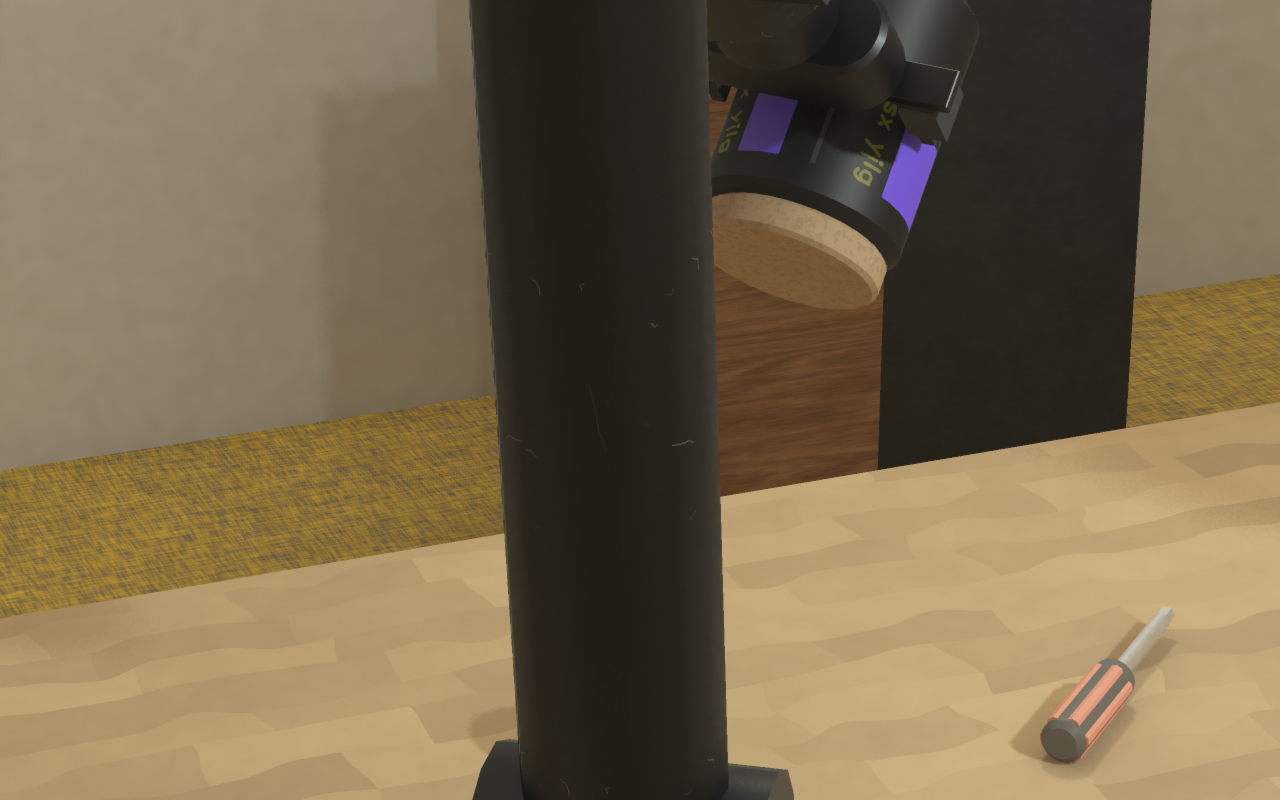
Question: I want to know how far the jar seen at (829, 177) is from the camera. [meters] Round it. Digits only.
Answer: 1.5

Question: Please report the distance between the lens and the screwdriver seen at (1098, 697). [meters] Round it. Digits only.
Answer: 1.8

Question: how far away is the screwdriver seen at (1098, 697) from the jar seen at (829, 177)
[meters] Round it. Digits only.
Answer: 0.4

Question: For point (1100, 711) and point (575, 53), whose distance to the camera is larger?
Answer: point (1100, 711)

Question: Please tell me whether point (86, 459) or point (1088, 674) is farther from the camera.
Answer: point (86, 459)

